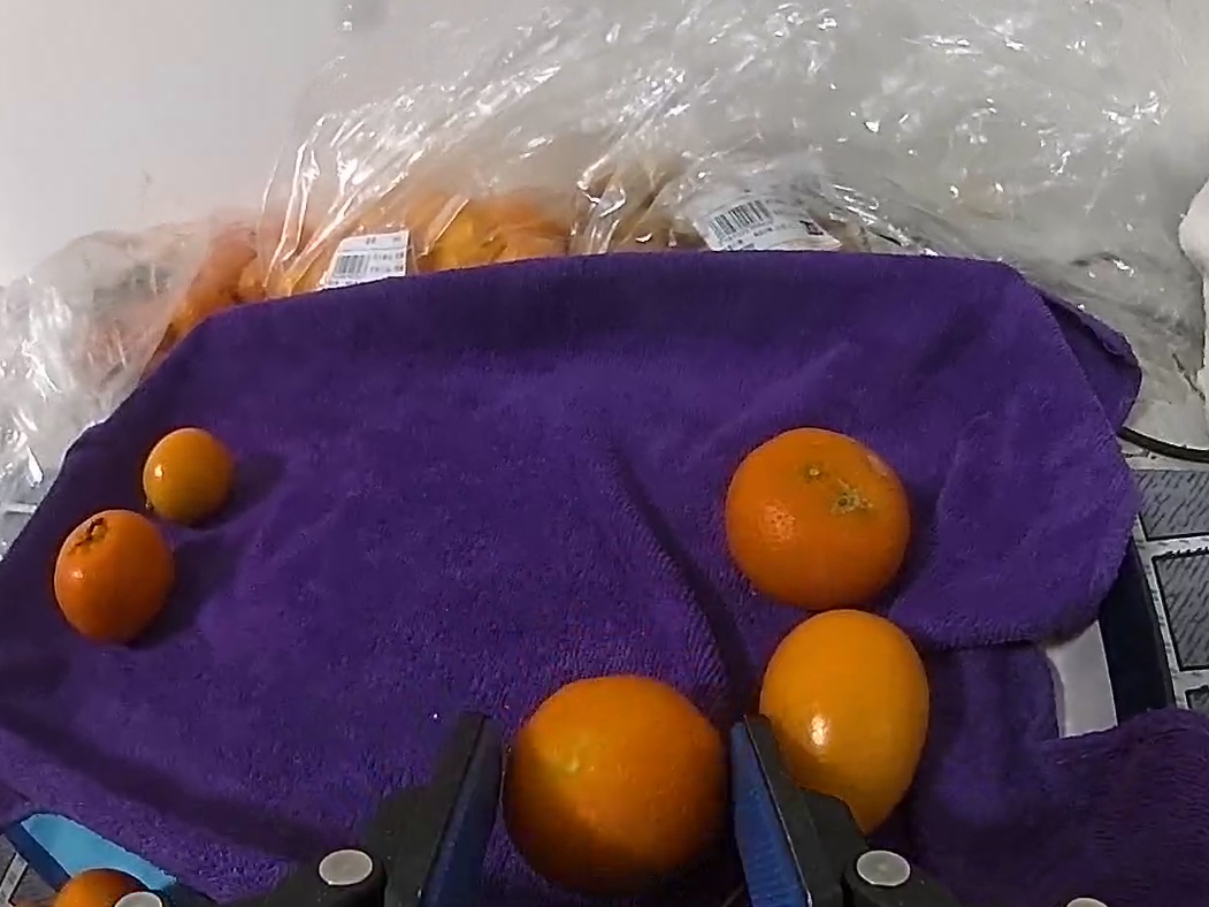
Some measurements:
Edge to edge, how wide is the round orange located at x=818, y=515?
A: 0.040m
B: 0.011m
C: 0.021m
A
Report the depth value at the round orange located at x=818, y=515.
A: 0.069m
B: 0.048m
C: 0.098m
D: 0.140m
D
What's the depth of the purple cloth located at x=486, y=469 in this frame?
A: 0.340m
B: 0.210m
B
